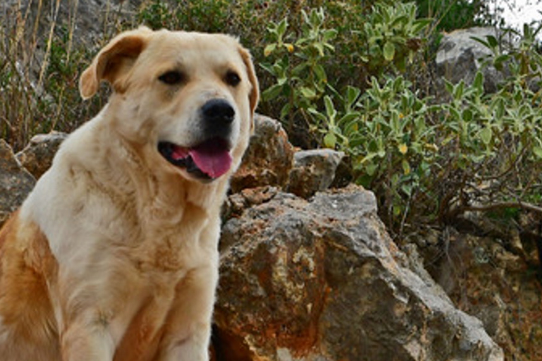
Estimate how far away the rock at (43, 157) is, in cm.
577.3
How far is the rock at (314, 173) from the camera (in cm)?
580.1
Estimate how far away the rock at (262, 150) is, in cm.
559.4
